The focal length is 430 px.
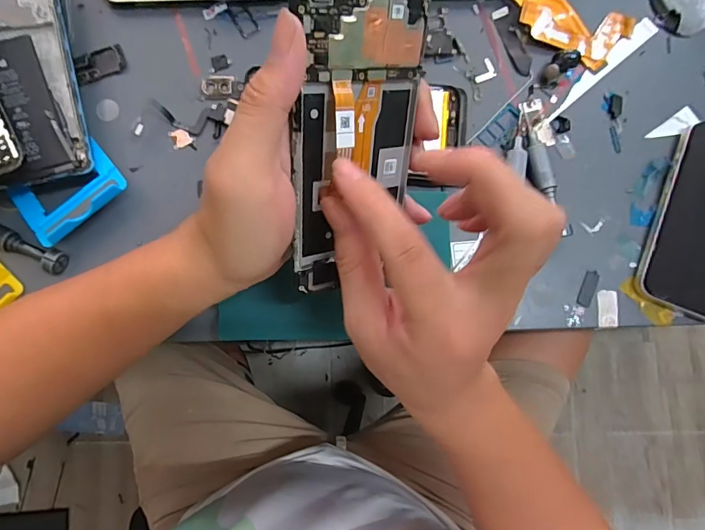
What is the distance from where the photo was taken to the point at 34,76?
27.6cm

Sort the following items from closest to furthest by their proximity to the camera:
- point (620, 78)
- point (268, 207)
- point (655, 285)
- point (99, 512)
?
1. point (268, 207)
2. point (655, 285)
3. point (620, 78)
4. point (99, 512)

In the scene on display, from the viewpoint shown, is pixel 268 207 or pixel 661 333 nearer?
pixel 268 207

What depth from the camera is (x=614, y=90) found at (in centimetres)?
37.4

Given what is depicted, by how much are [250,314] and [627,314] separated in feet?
0.94

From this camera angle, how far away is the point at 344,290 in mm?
227

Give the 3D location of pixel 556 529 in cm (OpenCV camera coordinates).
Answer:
(15.0, 19.8, 32.4)

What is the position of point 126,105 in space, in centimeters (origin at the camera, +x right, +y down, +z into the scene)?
(-17.4, -12.1, 31.5)

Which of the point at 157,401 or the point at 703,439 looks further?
the point at 703,439

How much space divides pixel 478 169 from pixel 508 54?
0.24 metres

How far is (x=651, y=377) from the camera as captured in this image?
3.727 feet

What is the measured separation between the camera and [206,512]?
351 mm

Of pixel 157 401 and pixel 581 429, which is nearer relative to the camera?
pixel 157 401

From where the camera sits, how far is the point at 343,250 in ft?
0.72

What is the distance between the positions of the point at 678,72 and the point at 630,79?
0.04 metres

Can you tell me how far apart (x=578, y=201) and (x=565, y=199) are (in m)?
0.01

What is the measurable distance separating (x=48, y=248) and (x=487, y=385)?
308 mm

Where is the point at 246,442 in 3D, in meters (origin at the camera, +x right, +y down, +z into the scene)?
(-0.137, 0.227, 0.520)

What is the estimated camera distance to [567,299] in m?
0.34

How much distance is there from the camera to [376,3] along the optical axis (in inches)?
7.74

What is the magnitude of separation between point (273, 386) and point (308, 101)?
0.89 m

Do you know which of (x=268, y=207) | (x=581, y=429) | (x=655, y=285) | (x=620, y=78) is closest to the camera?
(x=268, y=207)

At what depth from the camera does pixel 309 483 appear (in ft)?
1.33
